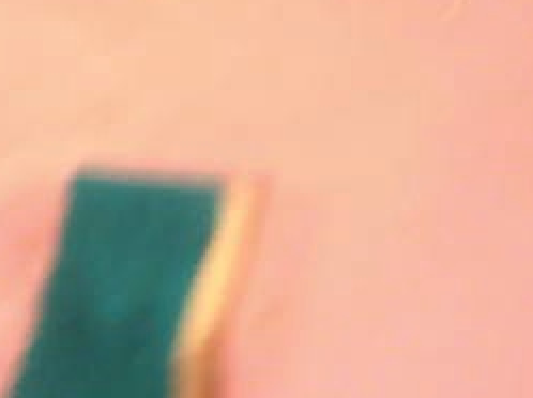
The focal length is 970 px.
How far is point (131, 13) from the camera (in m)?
0.464
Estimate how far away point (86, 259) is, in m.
0.368
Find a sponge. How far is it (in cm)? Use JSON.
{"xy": [118, 360], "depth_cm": 34.0}
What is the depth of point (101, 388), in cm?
33.8
